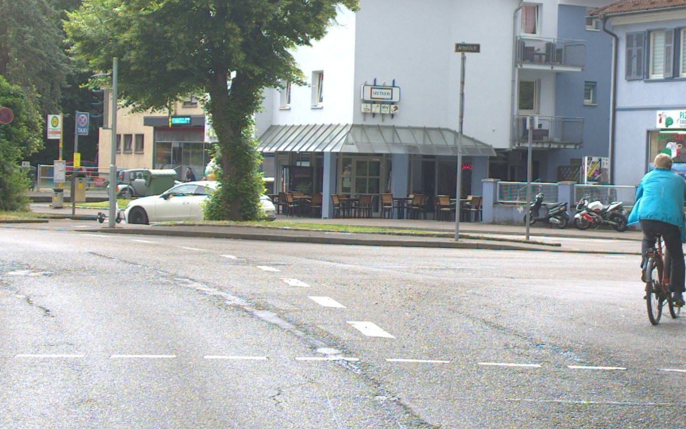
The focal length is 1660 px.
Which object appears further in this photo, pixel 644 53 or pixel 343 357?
pixel 644 53

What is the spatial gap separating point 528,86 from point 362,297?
42.0 m

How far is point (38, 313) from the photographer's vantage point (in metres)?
16.5

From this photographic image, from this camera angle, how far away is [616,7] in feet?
208

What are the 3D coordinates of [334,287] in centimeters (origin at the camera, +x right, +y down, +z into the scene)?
(-11, 91, 2095)

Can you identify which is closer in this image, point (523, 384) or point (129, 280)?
point (523, 384)

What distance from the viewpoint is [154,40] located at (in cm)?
3958

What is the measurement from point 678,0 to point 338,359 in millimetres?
44020

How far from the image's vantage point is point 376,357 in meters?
13.2

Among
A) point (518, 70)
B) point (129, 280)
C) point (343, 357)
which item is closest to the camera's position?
point (343, 357)

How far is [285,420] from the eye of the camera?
32.0 ft

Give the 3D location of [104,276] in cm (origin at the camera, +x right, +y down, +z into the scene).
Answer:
(-313, 81, 2183)

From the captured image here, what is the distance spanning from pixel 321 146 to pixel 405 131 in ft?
10.0

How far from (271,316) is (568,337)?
10.0 ft

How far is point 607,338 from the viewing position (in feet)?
51.6

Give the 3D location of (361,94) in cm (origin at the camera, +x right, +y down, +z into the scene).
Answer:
(67, -423, 5916)

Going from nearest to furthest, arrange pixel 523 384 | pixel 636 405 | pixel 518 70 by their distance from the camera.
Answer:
pixel 636 405
pixel 523 384
pixel 518 70

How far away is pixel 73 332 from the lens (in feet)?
48.0

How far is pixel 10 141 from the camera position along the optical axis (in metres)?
46.6

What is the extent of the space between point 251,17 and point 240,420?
3129 centimetres

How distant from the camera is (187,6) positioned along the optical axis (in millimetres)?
41024

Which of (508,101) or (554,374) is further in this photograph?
(508,101)

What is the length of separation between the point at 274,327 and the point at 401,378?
11.9 ft
